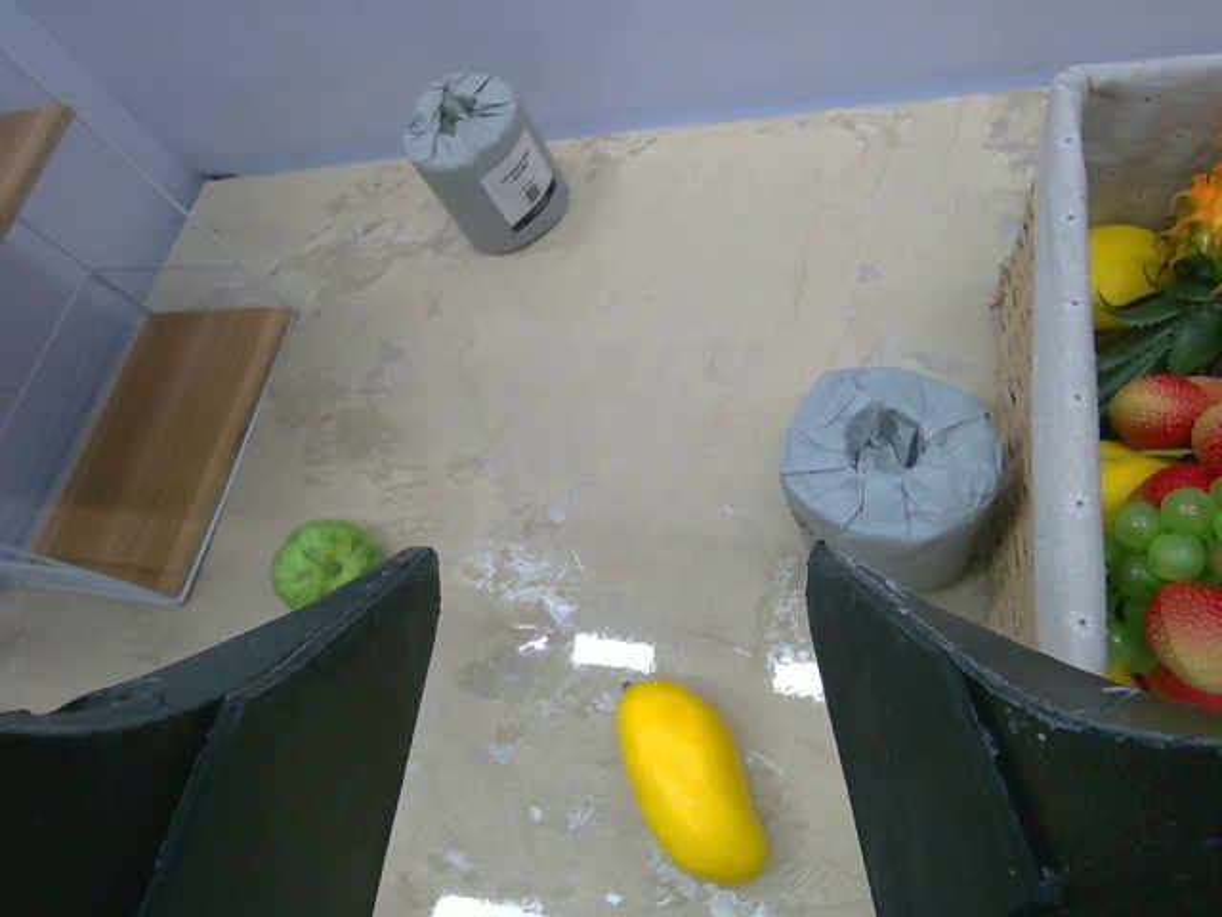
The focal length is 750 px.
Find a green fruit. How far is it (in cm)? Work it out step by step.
Pixel: (325, 554)
Edge pixels: (271, 583), (364, 531)
Apparent span = √((364 − 271)² + (583 − 531)²) = 107 px
Physical span ≈ 7.3 cm
Distance = focal length × physical span / apparent span = 750 × 7.3 / 107 = 51.2 cm
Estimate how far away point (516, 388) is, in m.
0.623
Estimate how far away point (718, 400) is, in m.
0.563
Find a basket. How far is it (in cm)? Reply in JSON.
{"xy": [1131, 128], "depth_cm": 38.6}
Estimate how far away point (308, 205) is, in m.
0.810
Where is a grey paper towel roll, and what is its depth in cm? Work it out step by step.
Pixel: (472, 142)
Edge pixels: (438, 196), (533, 125)
Apparent span = √((533 − 438)² + (196 − 125)²) = 119 px
Physical span ≈ 9.8 cm
Distance = focal length × physical span / apparent span = 750 × 9.8 / 119 = 61.8 cm
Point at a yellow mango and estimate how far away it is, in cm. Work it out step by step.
Pixel: (676, 744)
Edge pixels: (637, 800), (742, 765)
Apparent span = √((742 − 637)² + (800 − 765)²) = 111 px
Physical span ≈ 6.2 cm
Distance = focal length × physical span / apparent span = 750 × 6.2 / 111 = 41.9 cm
